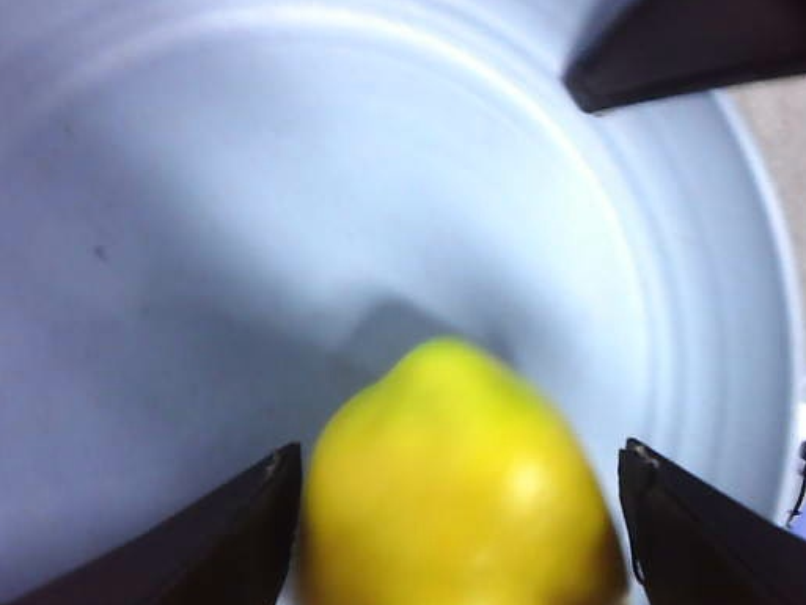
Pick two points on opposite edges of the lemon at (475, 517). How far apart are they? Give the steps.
Actual span ≈ 5.3 cm
Edges: (302, 517), (610, 517)
Apparent span = 610 − 302 = 308 px
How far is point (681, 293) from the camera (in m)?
0.191
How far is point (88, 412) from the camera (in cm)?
15.6
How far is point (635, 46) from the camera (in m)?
0.138
